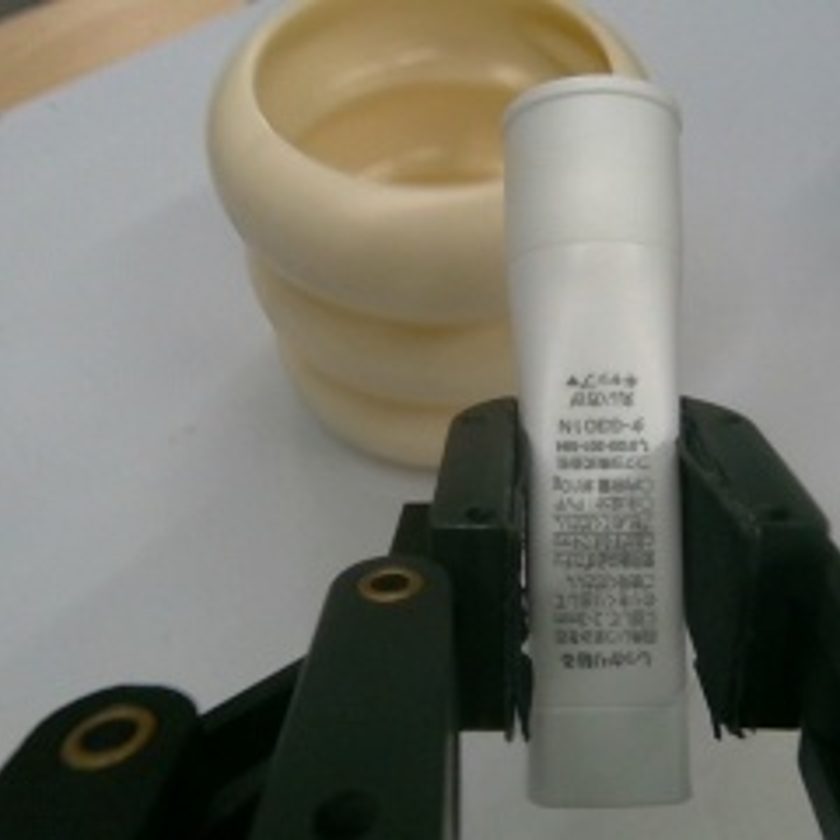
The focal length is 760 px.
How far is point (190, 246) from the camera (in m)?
0.27
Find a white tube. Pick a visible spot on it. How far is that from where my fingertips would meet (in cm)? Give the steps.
Where the fingertips would meet: at (583, 470), depth ≈ 11.4 cm
White tube: at (593, 435), depth ≈ 8.4 cm
Forward = object depth - fingertip depth = 8.4 - 11.4 = -3.0 cm
Right of the fingertips ≈ -0.1 cm
Down from the fingertips ≈ -0.6 cm
Total distance = √(forward² + right² + down²) = √((-3.0)² + (-0.1)² + (-0.6)²) = 3.1 cm
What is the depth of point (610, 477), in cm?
8.4
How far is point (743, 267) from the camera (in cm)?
27.3
